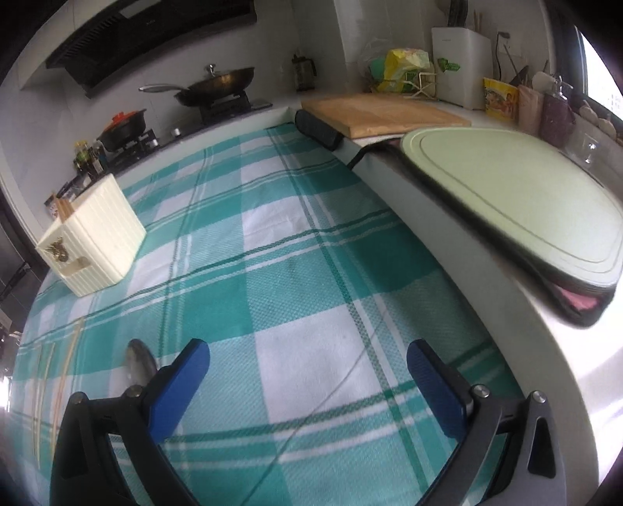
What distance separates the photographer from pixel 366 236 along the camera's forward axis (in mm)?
235

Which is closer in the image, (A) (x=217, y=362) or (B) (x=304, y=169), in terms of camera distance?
(A) (x=217, y=362)

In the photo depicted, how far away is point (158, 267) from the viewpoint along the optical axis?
0.879 ft

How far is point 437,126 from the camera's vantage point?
0.25 m

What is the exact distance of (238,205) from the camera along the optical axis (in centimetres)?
32.3

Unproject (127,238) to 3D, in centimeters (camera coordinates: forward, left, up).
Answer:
(28.6, 27.3, 4.7)

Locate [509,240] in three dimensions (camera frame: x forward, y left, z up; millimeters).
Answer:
(107, -124, 17)

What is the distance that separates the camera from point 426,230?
0.18 m

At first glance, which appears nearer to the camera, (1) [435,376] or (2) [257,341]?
(1) [435,376]

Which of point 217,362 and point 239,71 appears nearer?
point 217,362

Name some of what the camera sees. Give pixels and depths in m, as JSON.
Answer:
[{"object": "spoon", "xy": [138, 362], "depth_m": 0.153}]

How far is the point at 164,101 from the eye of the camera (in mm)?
801

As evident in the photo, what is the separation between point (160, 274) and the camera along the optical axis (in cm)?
25.8

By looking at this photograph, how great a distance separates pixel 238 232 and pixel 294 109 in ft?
1.41

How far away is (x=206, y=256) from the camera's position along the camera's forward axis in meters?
0.26

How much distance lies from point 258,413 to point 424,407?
0.361 ft

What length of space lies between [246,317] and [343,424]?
0.12m

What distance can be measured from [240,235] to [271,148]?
11.47 inches
